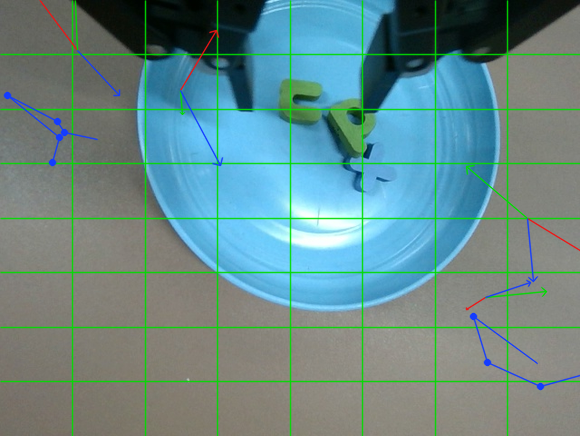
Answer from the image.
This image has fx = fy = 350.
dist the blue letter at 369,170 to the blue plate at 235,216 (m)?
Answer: 0.082m
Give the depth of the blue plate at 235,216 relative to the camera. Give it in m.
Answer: 0.194m
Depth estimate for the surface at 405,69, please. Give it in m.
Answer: 0.118m
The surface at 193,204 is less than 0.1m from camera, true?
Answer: nope
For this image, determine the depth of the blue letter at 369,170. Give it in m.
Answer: 0.206m
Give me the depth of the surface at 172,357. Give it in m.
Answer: 0.191m
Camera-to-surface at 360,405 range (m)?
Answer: 0.206m
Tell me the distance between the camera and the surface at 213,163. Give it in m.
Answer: 0.195m
